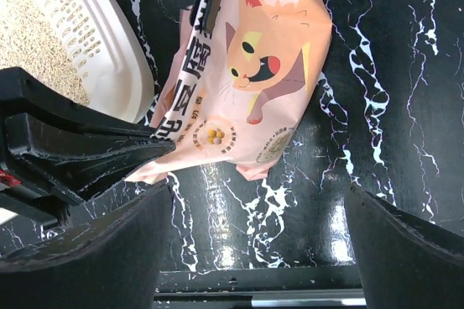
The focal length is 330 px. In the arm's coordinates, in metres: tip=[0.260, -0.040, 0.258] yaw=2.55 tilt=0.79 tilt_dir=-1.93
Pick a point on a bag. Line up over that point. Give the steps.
Bag: pixel (237, 92)
Where the gripper would land: (309, 145)
Gap right in the image ≈ -0.055 m
Gap up in the image ≈ 0.055 m
Image right, in the arm's axes = (cos(yaw), sin(yaw)) = (cos(2.55), sin(2.55)) = (-0.830, 0.558)
Image up, in the arm's axes = (-sin(yaw), cos(yaw)) = (-0.558, -0.830)
Move = gap right × image right + gap up × image up = -0.055 × (-0.830, 0.558) + 0.055 × (-0.558, -0.830) = (0.015, -0.076) m
New position = tip + move = (0.260, -0.040) + (0.015, -0.076) = (0.275, -0.116) m
Length of the move = √(0.015² + (-0.076)²) = 0.077 m
Lined up to begin with (within 0.02 m)? 0.077 ≥ 0.02, so no
